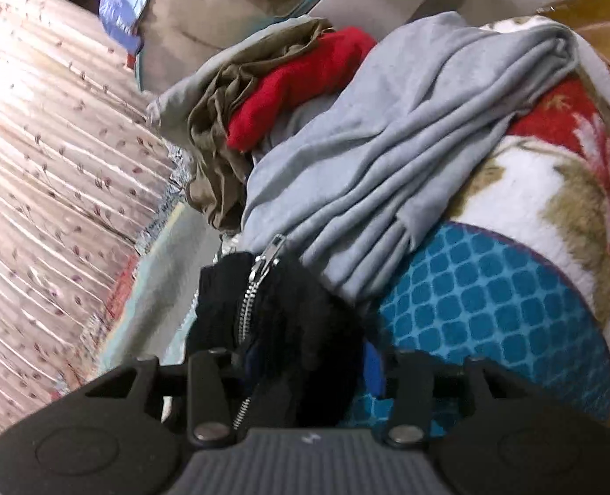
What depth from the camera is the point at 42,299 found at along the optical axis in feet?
3.596

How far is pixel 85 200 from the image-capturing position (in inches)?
46.14

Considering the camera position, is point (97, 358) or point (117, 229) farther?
point (117, 229)

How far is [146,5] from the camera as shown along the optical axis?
0.458 m

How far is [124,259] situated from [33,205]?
503 mm

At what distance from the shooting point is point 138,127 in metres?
1.233

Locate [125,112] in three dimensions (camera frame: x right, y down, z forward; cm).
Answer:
(-77.5, -58.8, 119.0)

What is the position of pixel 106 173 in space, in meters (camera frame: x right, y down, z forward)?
(-0.843, -0.320, 1.200)

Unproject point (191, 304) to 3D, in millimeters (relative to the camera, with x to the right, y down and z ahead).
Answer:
(-199, 98, 550)

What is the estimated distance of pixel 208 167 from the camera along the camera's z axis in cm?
33.6

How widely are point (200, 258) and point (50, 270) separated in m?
1.035

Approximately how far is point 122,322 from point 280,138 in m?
0.621

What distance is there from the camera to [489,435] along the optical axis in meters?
0.048

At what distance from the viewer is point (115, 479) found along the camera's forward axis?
37 mm

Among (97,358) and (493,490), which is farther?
(97,358)

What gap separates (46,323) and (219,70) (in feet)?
4.631

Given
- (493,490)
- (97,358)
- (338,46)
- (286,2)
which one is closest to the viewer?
(493,490)

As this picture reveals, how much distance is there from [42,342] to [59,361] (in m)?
0.119

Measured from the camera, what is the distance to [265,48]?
0.305 metres

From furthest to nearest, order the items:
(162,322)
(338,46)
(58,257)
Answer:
(58,257)
(162,322)
(338,46)

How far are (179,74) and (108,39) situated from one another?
699 mm

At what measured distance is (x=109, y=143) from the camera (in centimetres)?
118.3

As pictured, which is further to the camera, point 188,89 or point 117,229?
point 117,229
